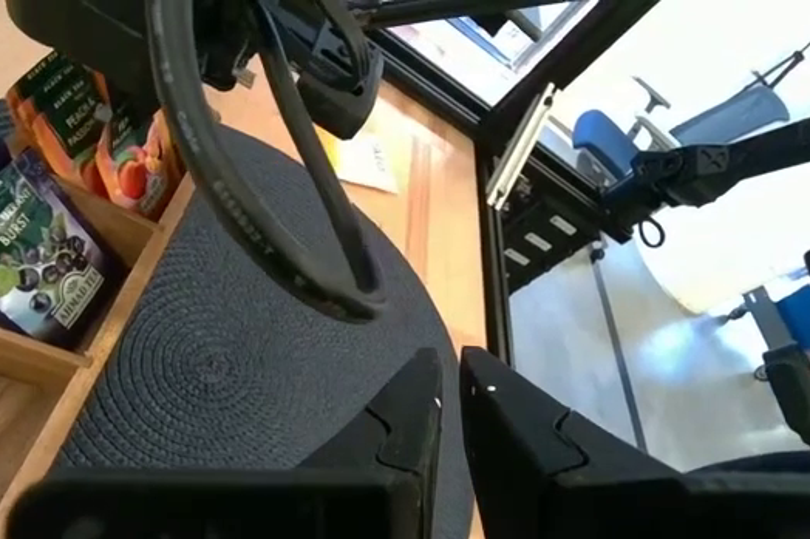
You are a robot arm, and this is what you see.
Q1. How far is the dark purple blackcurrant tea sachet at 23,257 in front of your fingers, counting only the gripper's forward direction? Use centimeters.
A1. 9.9 centimeters

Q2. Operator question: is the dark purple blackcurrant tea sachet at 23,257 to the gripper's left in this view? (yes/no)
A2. Yes

